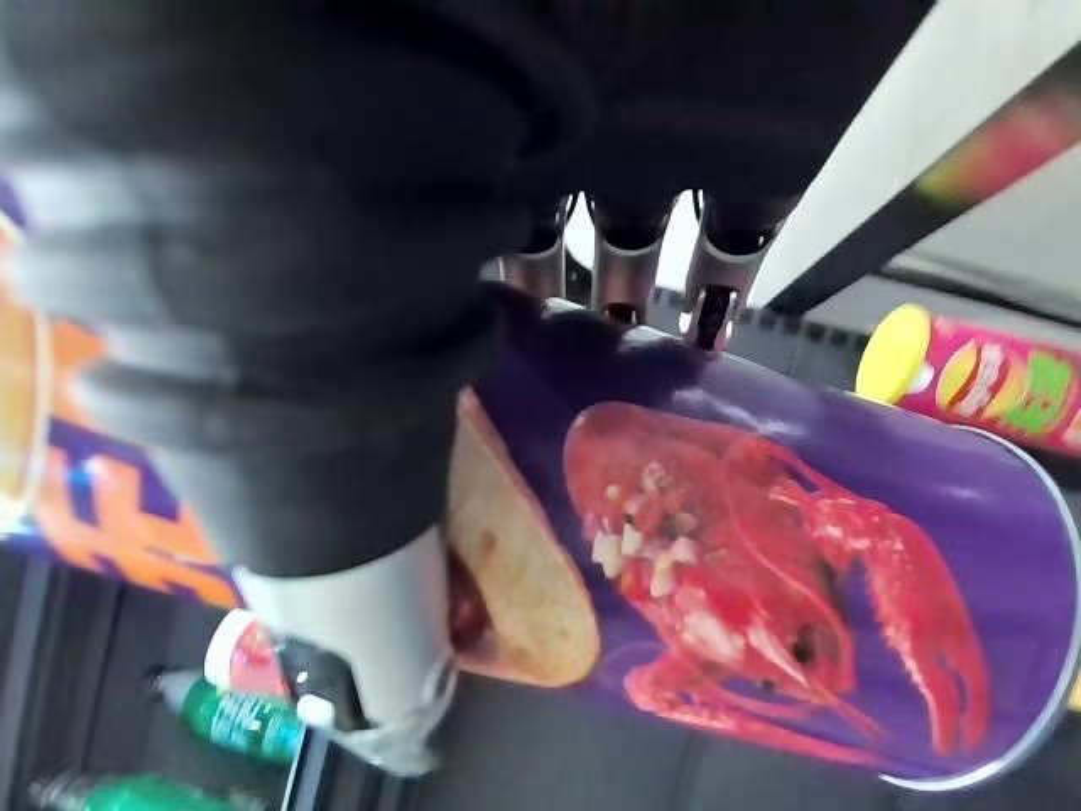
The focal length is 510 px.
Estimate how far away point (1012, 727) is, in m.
0.09
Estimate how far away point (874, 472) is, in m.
0.10
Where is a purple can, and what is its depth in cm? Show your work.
Pixel: (831, 575)
Edges: (718, 731), (815, 388)
Span in the image = sqrt((815 - 718)^2 + (731 - 388)^2) = 356 px
True span ≈ 6.9 cm
Distance = focal length * true span / span in the image = 510 * 6.9 / 356 = 9.9 cm
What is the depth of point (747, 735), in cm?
9.6
